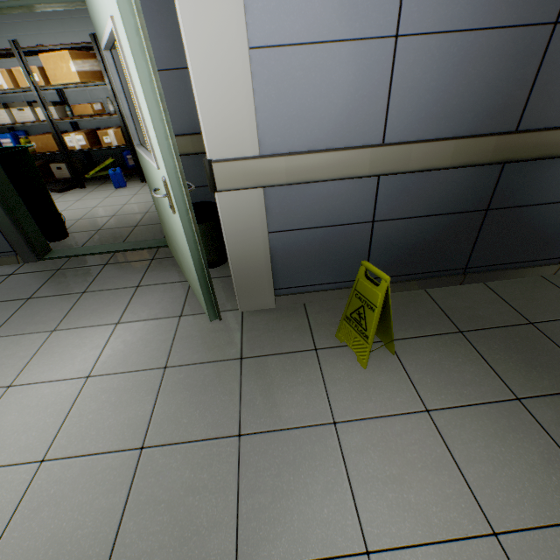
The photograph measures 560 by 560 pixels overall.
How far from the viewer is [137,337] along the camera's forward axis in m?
2.09

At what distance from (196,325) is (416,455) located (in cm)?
161

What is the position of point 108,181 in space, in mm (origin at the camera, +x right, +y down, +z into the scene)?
(-3639, -2094, 5957)

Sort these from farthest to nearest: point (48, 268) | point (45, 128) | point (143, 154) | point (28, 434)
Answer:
point (45, 128)
point (48, 268)
point (143, 154)
point (28, 434)

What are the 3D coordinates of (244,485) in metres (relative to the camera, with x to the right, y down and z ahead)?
(-0.16, 0.93, 1.27)

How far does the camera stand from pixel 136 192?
5129mm

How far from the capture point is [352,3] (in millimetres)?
1293

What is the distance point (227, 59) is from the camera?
1.34 metres

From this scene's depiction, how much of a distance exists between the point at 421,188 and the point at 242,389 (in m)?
1.71

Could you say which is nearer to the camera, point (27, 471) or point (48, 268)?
point (27, 471)

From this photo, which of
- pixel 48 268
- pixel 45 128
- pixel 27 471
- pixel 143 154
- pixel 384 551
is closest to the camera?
pixel 384 551

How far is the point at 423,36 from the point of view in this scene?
138 centimetres

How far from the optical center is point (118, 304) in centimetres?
244

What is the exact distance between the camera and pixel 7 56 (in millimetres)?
4918

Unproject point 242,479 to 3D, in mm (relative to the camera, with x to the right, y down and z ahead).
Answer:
(-172, 920, 1294)

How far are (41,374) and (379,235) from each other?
2.50m

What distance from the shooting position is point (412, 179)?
5.89 ft

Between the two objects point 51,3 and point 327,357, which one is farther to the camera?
point 51,3

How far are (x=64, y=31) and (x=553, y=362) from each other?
25.8 feet

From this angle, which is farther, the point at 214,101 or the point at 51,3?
the point at 51,3

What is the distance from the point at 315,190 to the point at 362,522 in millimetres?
1684

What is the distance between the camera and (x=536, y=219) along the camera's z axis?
2047 mm

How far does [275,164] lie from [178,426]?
1.55 meters
